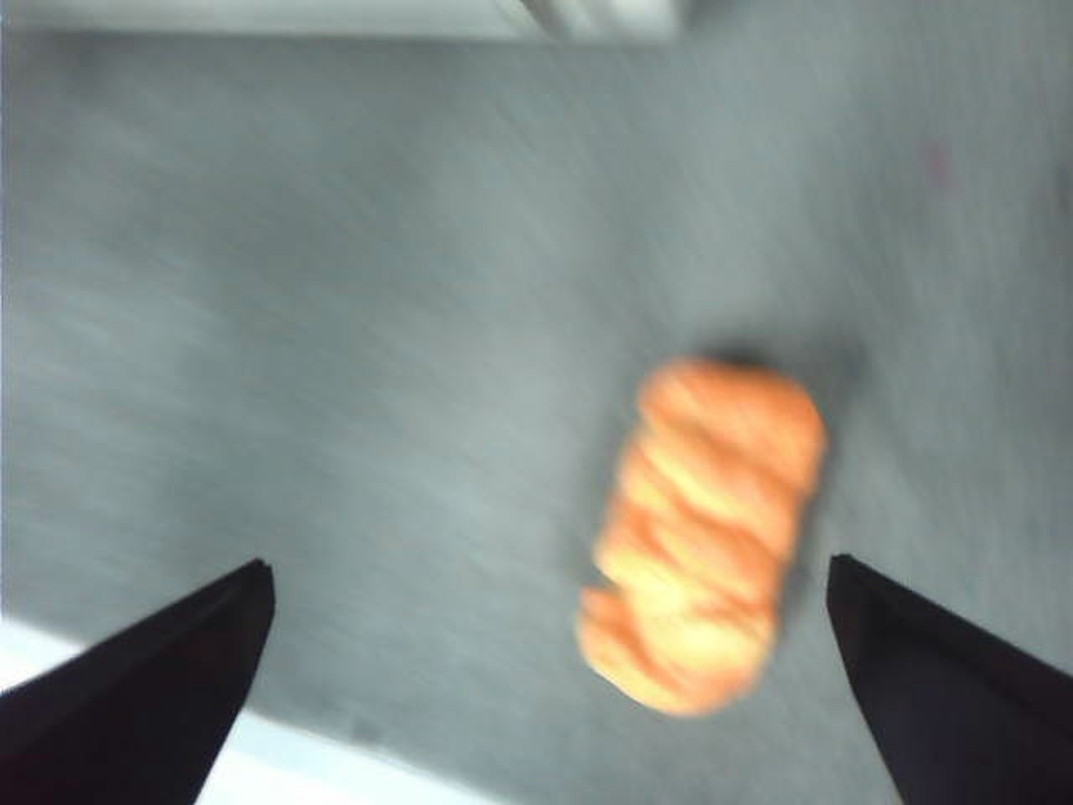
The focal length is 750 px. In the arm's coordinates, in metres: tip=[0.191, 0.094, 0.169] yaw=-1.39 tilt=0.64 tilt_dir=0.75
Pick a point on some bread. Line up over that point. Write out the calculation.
Bread: pixel (704, 534)
Going straight down, the gripper lands at: (691, 552)
Error right in the picture ≈ 0.004 m
Error up in the picture ≈ 0.006 m
Picture right, in the arm's axes = (cos(yaw), sin(yaw)) = (cos(-1.39), sin(-1.39)) = (0.180, -0.984)
Picture up, in the arm's axes = (-sin(yaw), cos(yaw)) = (0.984, 0.180)
Move = error right * picture right + error up * picture up = 0.004 * (0.180, -0.984) + 0.006 * (0.984, 0.180) = (0.007, -0.003) m
New position = tip + move = (0.191, 0.094) + (0.007, -0.003) = (0.198, 0.091) m
Distance to move = sqrt(0.007^2 + (-0.003)^2) = 0.008 m
Lined up before moving (within 0.02 m)? 0.008 < 0.02, so yes
